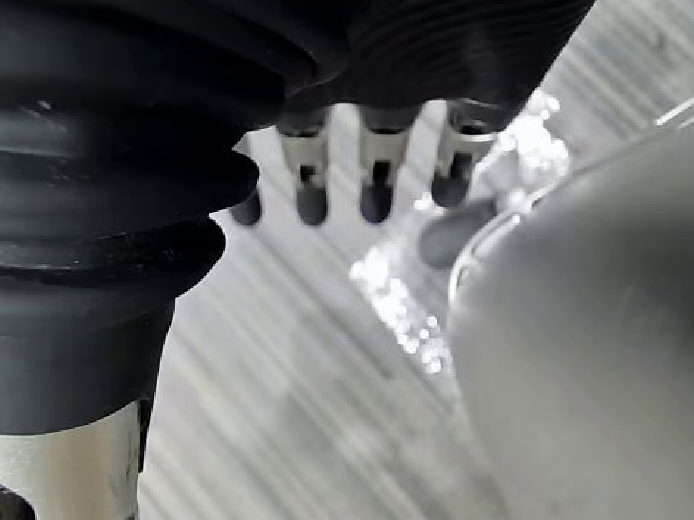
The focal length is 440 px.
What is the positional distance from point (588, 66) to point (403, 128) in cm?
56.6

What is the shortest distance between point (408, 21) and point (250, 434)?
676mm

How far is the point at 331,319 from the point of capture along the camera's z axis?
63.1 cm

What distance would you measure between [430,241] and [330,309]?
6.53 inches

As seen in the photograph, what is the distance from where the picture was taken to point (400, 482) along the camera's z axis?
628mm

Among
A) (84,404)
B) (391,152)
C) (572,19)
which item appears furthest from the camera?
(391,152)

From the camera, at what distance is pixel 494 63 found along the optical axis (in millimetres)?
89

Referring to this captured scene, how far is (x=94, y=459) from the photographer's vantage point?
0.213 feet

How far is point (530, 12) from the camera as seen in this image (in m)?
0.077

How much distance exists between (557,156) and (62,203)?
0.623m

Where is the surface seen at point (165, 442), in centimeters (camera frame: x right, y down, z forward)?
(-28.9, 29.2, 68.2)

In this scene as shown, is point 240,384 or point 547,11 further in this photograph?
point 240,384

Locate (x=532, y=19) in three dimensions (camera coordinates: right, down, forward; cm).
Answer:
(3.1, -4.0, 7.9)

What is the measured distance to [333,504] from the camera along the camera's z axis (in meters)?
0.644

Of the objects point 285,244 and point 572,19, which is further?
point 285,244

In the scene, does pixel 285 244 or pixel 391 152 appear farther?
pixel 285 244

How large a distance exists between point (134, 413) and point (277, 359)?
0.593 meters

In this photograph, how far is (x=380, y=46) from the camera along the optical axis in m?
0.080

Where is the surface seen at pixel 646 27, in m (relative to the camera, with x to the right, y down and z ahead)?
(0.354, -0.276, 0.567)

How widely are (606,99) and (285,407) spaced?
0.583 metres

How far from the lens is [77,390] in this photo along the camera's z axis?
0.193 feet

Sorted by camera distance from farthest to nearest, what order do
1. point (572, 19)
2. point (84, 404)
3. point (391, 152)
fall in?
point (391, 152)
point (572, 19)
point (84, 404)

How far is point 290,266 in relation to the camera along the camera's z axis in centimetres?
63.6
